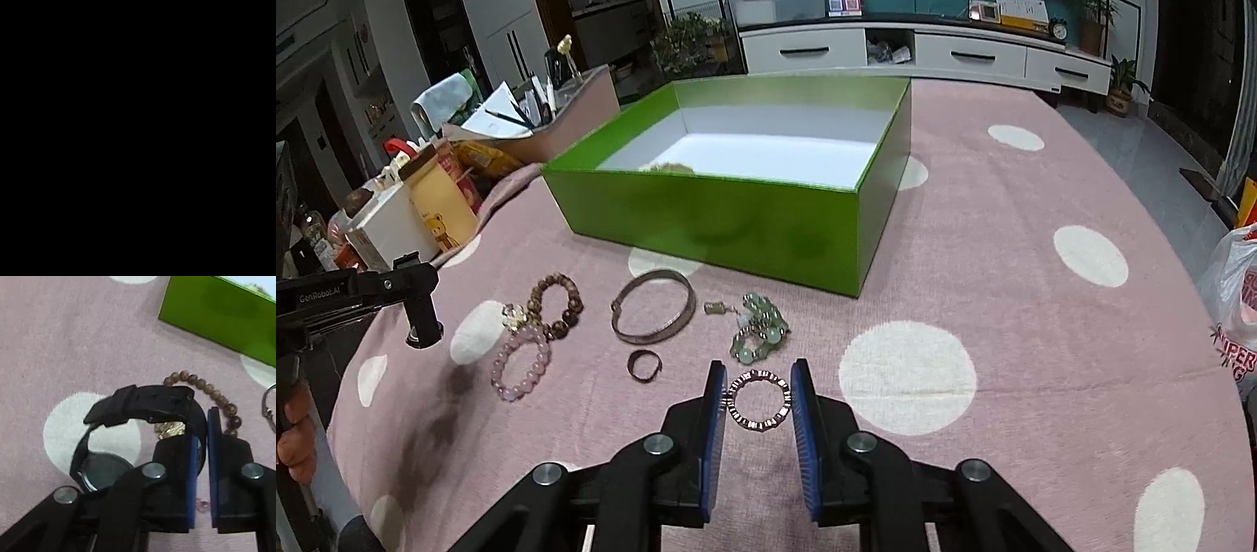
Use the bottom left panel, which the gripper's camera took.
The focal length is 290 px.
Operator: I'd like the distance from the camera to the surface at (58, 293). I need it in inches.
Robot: About 10.2 in.
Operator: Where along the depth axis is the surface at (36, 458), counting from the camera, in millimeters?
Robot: Roughly 193 mm from the viewpoint.
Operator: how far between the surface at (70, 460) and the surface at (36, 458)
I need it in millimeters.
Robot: ~24 mm
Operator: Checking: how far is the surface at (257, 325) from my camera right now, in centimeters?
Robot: About 22.3 cm from the camera.
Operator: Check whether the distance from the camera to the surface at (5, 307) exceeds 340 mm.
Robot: no
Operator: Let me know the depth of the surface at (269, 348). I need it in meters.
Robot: Somewhere near 0.240 m.
